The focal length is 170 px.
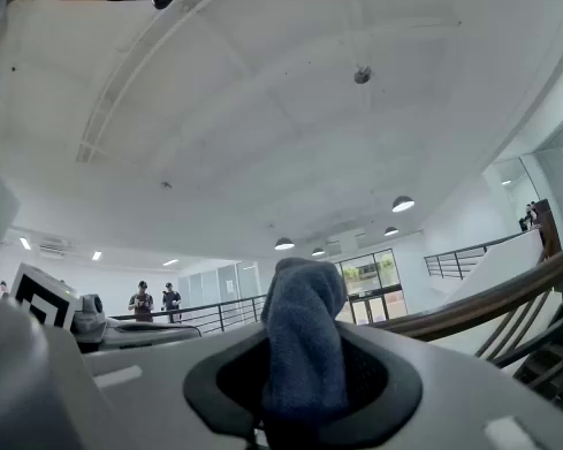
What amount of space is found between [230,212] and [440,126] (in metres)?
5.257

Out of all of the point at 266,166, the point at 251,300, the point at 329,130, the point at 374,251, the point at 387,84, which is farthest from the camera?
the point at 374,251

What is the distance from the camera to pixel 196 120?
2.352m

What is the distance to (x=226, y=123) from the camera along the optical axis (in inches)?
99.05

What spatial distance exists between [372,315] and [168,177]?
875.6cm

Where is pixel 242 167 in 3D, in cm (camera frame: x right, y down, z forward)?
(-80.9, -116.9, 345.1)

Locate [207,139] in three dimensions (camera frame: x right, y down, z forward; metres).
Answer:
(-1.267, -1.430, 2.718)

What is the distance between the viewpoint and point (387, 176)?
400.8cm

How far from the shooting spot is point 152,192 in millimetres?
3093

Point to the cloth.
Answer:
[304,332]

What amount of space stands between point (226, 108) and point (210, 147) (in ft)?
2.679

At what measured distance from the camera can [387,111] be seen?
94.79 inches

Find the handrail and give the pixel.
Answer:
(511,292)

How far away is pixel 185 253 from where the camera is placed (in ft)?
12.007

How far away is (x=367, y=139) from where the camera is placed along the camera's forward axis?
3024 millimetres

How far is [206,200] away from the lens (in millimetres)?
4112

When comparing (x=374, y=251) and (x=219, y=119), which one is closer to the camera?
(x=219, y=119)

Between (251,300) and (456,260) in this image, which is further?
(251,300)

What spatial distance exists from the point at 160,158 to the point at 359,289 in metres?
8.344
